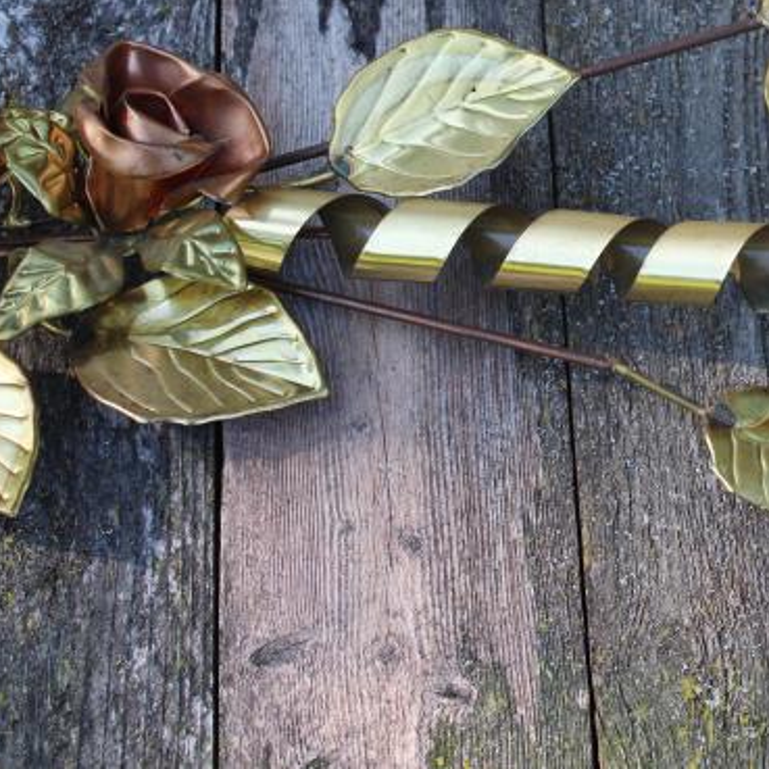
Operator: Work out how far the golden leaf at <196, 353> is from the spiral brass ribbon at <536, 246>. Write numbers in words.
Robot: eleven centimetres
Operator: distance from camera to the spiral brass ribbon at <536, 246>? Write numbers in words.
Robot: seventy-six centimetres
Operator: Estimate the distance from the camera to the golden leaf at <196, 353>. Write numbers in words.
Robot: seventy-five centimetres
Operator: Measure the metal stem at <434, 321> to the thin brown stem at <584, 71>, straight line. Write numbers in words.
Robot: ten centimetres
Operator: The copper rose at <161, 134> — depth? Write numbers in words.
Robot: seventy-four centimetres
